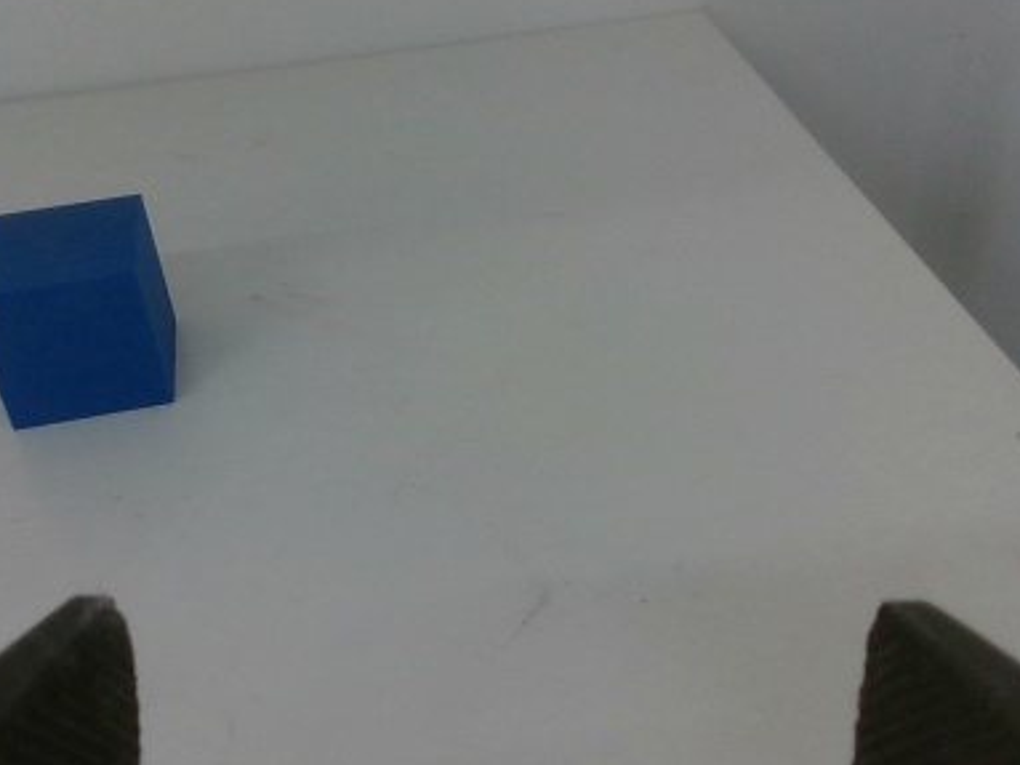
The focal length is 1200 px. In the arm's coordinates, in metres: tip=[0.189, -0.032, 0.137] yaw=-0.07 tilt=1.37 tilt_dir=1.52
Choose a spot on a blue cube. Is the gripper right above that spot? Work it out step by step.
Blue cube: at (75, 313)
Where the gripper would land: below the picture
Offset right in the picture ~ -0.123 m
Offset up in the picture ~ 0.230 m
Picture right, in the arm's axes = (cos(yaw), sin(yaw)) = (cos(-0.07), sin(-0.07)) = (0.998, -0.070)
Picture up, in the arm's axes = (-sin(yaw), cos(yaw)) = (0.070, 0.998)
Move = offset right * picture right + offset up * picture up = -0.123 * (0.998, -0.070) + 0.230 * (0.070, 0.998) = (-0.107, 0.238) m
Target = tip + move = (0.189, -0.032) + (-0.107, 0.238) = (0.082, 0.206) m
Distance to move = sqrt((-0.107)**2 + 0.238**2) = 0.261 m
Lined up (within 0.02 m)? 0.261 >= 0.02, so no
